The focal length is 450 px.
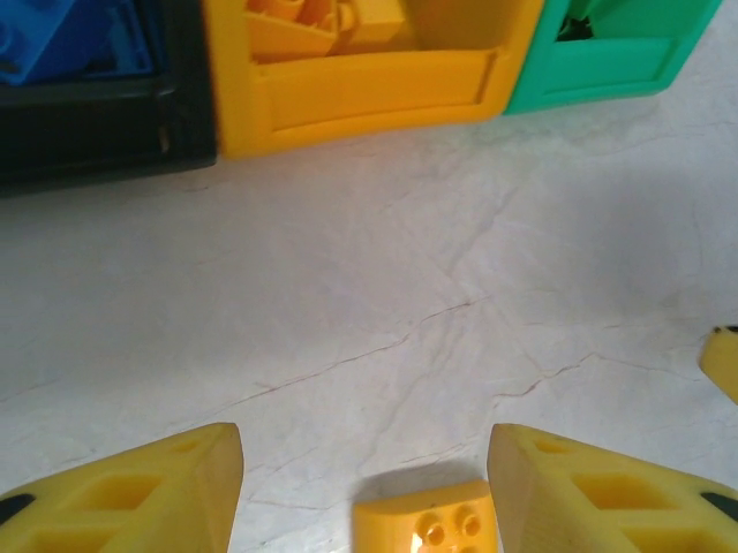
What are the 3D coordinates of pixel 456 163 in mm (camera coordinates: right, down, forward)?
(45, -55, 218)

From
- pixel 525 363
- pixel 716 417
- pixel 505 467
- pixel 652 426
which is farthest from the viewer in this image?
pixel 716 417

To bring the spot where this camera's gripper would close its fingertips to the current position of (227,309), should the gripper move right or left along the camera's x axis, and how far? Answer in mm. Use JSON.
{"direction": "left", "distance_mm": 51}

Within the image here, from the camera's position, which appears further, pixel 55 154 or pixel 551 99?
pixel 551 99

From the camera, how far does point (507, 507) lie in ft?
0.271

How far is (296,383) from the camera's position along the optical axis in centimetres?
17.5

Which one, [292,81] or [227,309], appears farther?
[227,309]

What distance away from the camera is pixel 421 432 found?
193 mm

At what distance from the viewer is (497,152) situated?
0.752 feet

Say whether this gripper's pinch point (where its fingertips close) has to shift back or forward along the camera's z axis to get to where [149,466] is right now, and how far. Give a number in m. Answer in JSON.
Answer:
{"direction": "back", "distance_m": 0.022}

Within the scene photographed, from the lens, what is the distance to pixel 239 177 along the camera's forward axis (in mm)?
176

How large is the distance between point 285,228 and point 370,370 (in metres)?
0.068

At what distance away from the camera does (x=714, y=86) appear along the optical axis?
12.41 inches

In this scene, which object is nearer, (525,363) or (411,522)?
(411,522)

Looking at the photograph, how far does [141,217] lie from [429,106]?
0.370ft

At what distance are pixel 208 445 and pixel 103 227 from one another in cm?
11.0

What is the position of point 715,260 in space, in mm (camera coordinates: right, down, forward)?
(229, -11, 291)

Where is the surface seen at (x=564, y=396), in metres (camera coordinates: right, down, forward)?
(0.102, 0.060, 0.227)

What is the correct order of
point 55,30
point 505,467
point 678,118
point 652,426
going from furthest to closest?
point 678,118
point 652,426
point 55,30
point 505,467

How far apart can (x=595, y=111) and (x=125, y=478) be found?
0.290 meters

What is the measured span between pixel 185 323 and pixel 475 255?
0.132 m

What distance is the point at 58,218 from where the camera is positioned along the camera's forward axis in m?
0.150

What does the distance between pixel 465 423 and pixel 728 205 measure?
0.254 m

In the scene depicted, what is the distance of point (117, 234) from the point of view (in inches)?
6.16

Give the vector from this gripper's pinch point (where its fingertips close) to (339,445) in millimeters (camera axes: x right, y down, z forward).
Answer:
(-10, 31, 86)

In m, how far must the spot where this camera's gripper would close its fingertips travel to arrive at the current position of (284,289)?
0.095

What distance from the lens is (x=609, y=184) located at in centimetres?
25.9
